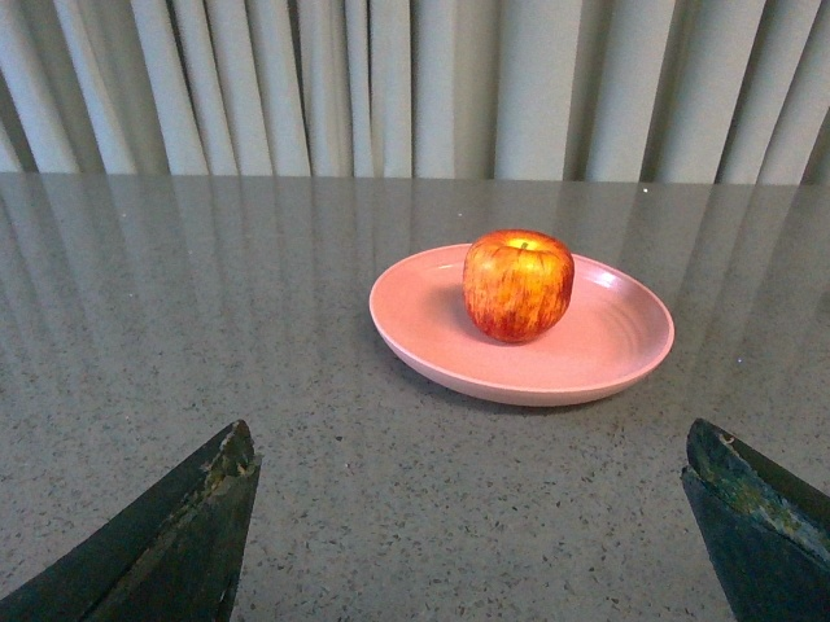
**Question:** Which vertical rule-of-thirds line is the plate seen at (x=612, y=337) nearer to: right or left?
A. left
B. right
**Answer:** B.

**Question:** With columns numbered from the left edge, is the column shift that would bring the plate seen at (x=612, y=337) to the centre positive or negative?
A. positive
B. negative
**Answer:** B.

